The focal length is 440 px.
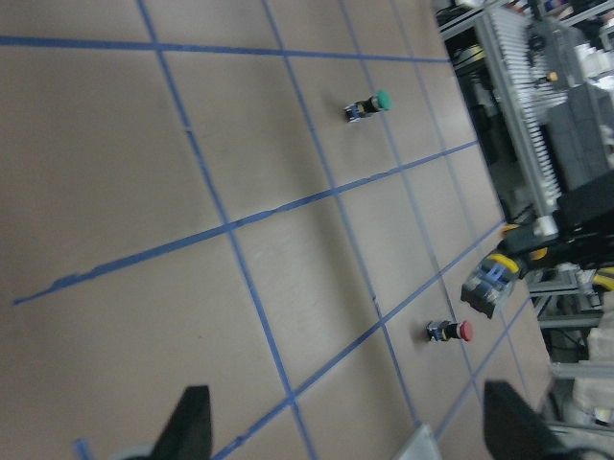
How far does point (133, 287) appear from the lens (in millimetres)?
466

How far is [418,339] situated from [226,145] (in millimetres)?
514

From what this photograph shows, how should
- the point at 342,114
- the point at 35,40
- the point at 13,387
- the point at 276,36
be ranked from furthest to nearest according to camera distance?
the point at 342,114, the point at 276,36, the point at 35,40, the point at 13,387

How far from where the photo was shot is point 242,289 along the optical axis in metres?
0.566

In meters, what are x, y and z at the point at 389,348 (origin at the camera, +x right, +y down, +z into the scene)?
(0.137, 0.202, 0.770)

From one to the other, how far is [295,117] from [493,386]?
0.619 metres

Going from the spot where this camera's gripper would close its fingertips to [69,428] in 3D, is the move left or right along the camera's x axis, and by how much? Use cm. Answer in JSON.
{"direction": "left", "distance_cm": 22.8}

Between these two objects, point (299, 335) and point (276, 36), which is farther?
point (276, 36)

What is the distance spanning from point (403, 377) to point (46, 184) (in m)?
0.627

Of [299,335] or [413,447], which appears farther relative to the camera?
[413,447]

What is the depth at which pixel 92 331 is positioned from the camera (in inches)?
16.88

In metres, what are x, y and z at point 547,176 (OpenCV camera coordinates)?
(0.954, -0.221, 1.785)

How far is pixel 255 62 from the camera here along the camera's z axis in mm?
665

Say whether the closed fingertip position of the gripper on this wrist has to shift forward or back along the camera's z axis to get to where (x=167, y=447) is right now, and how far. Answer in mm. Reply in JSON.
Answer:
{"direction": "back", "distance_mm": 49}

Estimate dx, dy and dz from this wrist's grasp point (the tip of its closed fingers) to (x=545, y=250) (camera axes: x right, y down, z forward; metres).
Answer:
(0.201, -0.040, 0.242)

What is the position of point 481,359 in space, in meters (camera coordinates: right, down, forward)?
(0.384, 0.287, 0.997)

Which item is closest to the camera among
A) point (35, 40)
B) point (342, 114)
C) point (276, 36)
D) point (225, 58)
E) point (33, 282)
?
point (33, 282)

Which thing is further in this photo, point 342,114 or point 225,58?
point 342,114

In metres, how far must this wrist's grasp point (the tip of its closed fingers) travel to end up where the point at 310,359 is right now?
0.485

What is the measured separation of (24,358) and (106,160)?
0.208 m

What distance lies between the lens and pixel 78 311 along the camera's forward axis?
422mm

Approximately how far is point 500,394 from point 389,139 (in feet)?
2.682

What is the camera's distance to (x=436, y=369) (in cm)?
86.4

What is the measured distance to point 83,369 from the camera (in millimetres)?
417

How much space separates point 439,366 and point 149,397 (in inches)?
23.67

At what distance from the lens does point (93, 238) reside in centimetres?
44.5

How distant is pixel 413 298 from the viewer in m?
0.859
